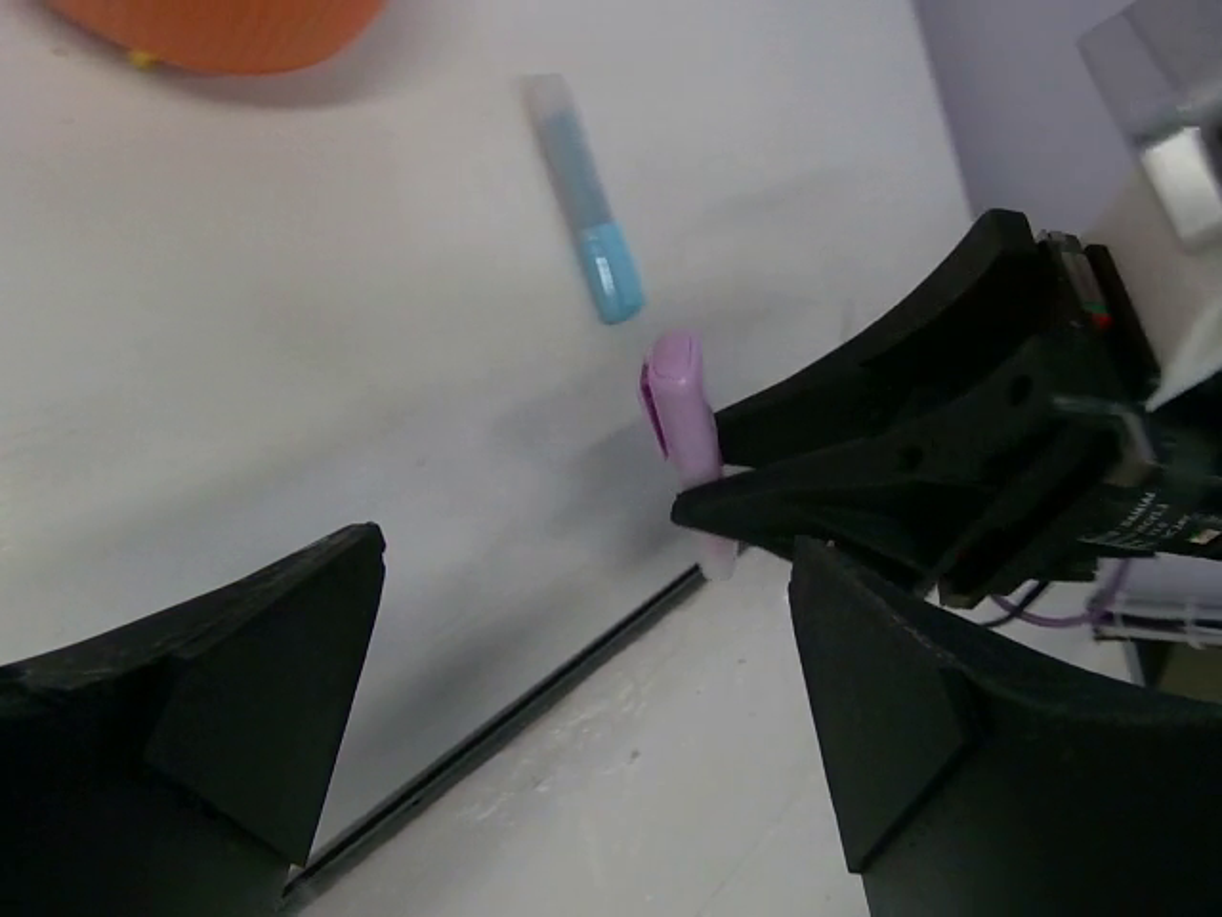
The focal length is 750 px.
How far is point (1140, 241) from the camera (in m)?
0.175
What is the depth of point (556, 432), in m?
0.346
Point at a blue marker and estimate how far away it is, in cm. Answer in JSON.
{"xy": [604, 256], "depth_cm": 35.5}
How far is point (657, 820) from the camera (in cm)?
36.0
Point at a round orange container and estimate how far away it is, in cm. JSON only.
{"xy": [214, 37], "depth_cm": 22.5}
